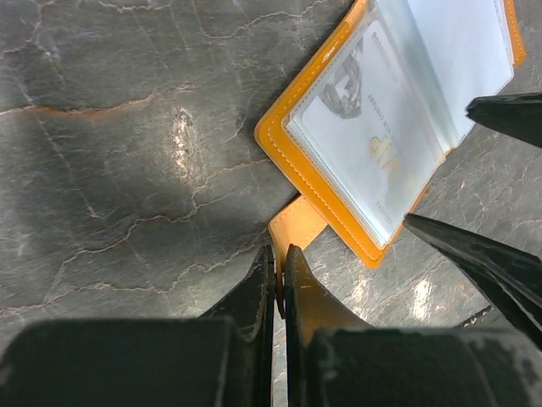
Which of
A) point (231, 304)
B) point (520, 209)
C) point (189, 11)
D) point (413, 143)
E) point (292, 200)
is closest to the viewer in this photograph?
point (231, 304)

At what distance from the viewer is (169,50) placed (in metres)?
0.114

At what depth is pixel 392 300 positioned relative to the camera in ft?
0.731

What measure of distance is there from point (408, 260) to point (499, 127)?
9.2cm

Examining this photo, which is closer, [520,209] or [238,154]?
[238,154]

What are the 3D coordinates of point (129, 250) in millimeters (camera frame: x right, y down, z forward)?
(-48, 16, 126)

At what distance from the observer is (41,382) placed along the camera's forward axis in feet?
0.101

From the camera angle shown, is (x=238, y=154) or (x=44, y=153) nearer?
(x=44, y=153)

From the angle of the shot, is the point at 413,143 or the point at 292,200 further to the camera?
the point at 413,143

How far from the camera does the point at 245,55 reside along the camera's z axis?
127mm

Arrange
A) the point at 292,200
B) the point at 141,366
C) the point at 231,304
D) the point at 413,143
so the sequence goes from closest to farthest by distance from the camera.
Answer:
the point at 141,366 < the point at 231,304 < the point at 292,200 < the point at 413,143

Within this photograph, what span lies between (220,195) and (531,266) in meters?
0.111

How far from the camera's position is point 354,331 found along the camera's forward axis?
0.108ft

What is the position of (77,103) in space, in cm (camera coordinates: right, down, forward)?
(-5.5, -2.9, 10.6)

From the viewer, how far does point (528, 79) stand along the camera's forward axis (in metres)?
0.233

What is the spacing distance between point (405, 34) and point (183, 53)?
0.101m

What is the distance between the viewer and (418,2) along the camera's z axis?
0.517 feet

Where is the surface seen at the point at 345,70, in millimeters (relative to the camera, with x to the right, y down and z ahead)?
(30, -53, 145)

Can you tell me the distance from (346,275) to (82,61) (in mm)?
150

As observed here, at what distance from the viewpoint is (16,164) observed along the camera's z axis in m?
0.102

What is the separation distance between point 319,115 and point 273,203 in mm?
40

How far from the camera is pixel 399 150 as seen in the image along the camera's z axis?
0.176 metres
